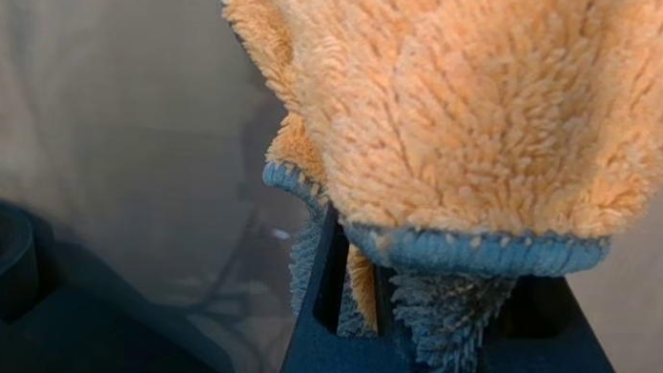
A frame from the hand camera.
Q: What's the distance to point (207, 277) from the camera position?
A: 53.3 cm
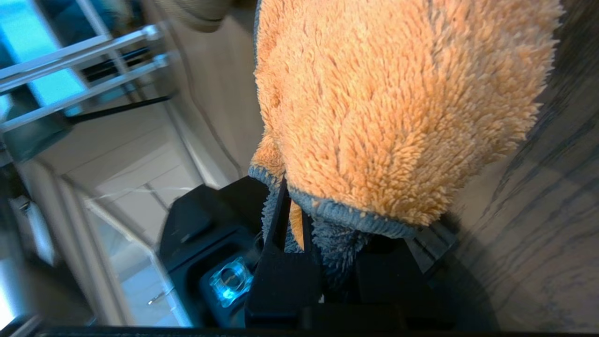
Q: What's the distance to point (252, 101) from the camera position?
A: 58.6 cm
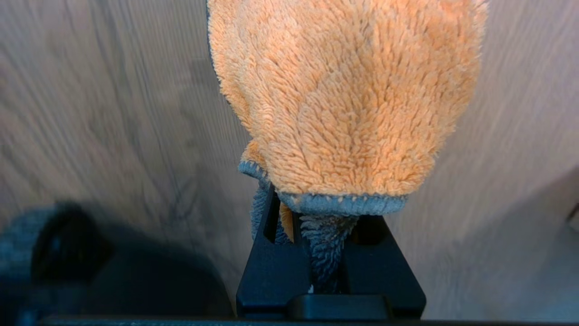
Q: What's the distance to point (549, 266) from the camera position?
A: 63.7 cm
